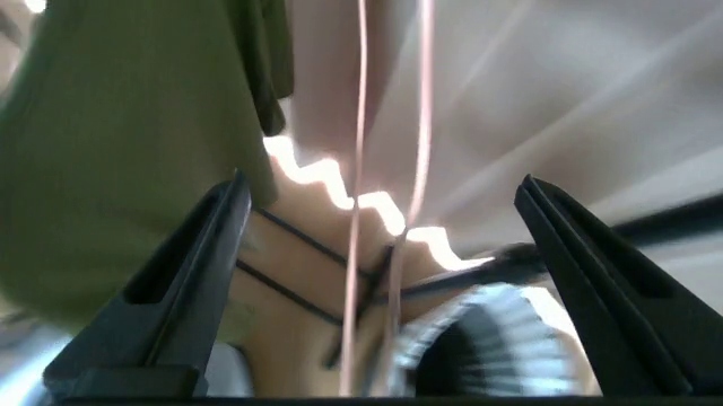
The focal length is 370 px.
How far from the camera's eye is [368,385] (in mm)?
902

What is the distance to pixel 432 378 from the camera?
0.92 m

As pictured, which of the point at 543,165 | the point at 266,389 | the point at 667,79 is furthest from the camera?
the point at 266,389

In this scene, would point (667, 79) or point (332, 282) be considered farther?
point (332, 282)

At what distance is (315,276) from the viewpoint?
978mm

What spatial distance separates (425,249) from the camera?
1.04m

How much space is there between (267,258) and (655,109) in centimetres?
84.0

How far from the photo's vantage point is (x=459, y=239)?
1040mm

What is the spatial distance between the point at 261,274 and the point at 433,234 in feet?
1.59

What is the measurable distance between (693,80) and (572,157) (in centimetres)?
19.4

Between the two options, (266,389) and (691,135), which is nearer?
(691,135)

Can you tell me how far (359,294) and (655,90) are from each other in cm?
77.4

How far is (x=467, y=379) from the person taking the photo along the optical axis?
0.82m

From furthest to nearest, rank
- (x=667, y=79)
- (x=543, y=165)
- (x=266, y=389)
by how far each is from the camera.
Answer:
(x=266, y=389)
(x=543, y=165)
(x=667, y=79)

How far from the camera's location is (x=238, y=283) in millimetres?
946

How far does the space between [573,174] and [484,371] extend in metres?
0.46

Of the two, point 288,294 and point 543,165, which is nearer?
point 543,165

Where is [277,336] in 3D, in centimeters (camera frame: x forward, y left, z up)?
(93.2, 20.7, -34.0)

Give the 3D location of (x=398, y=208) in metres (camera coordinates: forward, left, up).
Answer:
(1.061, -0.113, -0.015)

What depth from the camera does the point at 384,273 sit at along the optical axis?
100.9 centimetres

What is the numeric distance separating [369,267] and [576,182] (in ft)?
1.87

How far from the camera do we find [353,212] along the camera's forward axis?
3.394 feet

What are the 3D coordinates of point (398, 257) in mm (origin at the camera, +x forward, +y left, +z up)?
(1025, -110, -152)
